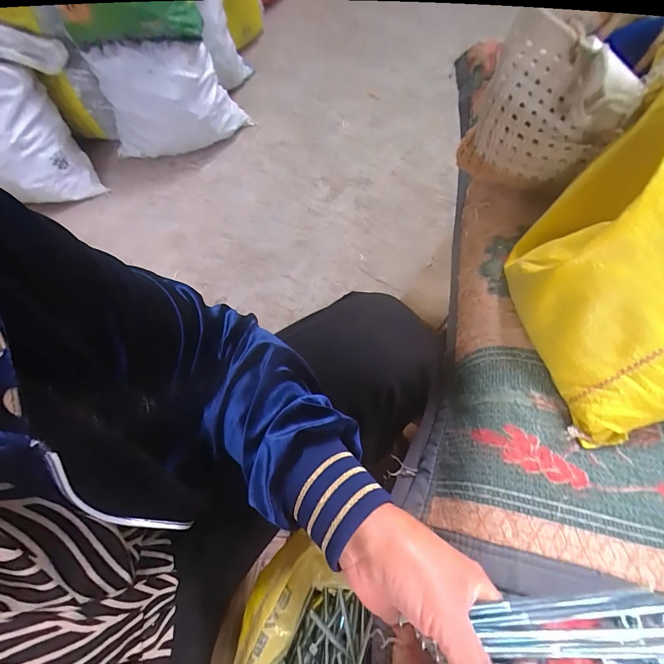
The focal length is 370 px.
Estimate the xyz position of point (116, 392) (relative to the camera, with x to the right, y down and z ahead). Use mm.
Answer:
(-134, 37, 228)

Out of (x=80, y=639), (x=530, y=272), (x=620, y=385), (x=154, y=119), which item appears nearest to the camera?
(x=80, y=639)

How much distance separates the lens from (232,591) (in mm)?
413

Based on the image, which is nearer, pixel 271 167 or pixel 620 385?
pixel 620 385

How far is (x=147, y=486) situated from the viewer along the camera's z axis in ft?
0.815

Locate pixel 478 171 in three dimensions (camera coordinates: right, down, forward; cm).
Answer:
(17.7, -19.4, 44.3)

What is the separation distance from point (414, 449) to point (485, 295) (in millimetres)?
179

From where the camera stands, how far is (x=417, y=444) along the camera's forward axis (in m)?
0.396

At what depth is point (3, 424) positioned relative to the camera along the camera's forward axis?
14.2 centimetres

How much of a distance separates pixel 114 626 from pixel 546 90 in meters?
0.561

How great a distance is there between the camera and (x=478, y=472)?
301mm

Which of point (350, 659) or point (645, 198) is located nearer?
point (645, 198)

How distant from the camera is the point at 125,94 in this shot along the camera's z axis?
971 millimetres

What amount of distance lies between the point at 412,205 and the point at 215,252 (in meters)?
0.584

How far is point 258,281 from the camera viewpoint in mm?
982

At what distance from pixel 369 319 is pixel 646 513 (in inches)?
10.85

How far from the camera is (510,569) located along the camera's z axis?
0.878 ft

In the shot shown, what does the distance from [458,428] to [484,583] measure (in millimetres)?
133

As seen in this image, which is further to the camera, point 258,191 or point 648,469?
point 258,191

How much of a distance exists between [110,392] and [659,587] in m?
0.408

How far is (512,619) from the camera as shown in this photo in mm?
220

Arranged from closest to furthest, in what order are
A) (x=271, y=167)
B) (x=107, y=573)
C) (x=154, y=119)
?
(x=107, y=573)
(x=154, y=119)
(x=271, y=167)

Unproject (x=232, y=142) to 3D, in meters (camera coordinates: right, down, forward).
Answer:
(-0.309, -0.588, 1.142)
